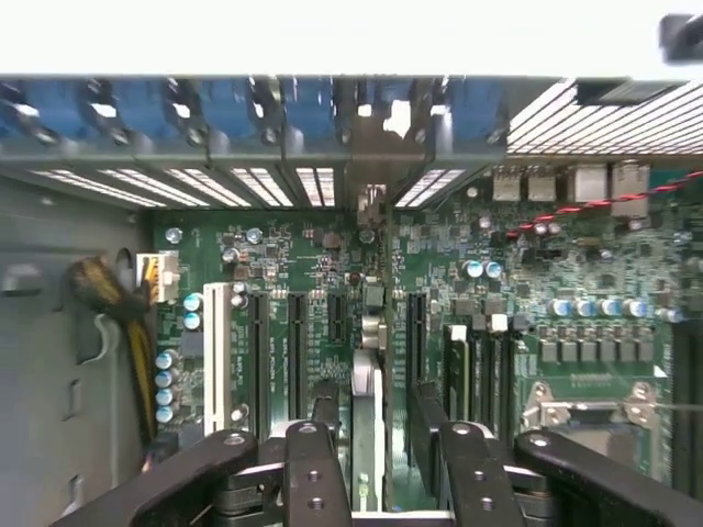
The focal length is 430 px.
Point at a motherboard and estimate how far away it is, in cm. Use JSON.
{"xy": [535, 313], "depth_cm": 22.9}
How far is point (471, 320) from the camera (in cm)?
21.4
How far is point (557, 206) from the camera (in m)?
0.223
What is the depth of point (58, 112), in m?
0.104
